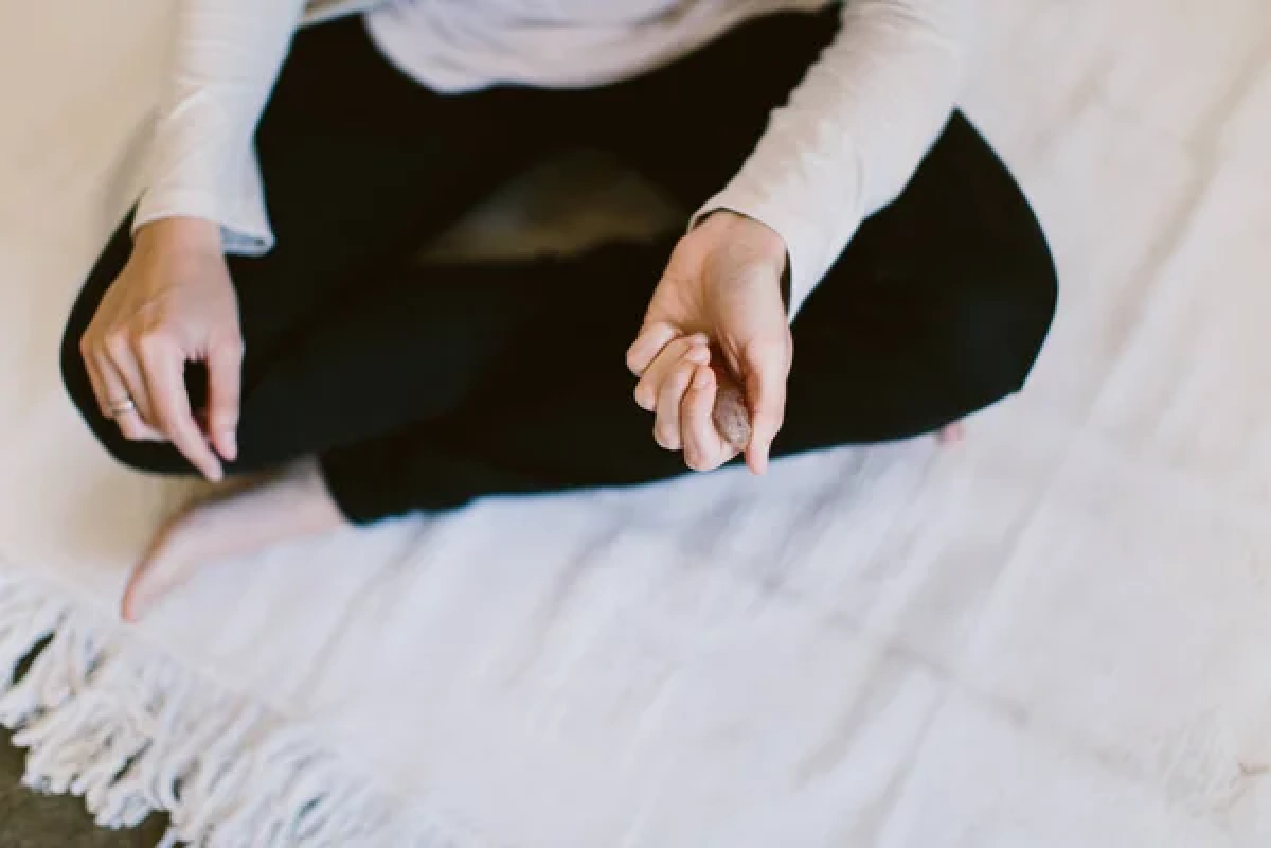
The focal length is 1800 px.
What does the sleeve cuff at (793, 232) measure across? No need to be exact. Roughly 8 cm.
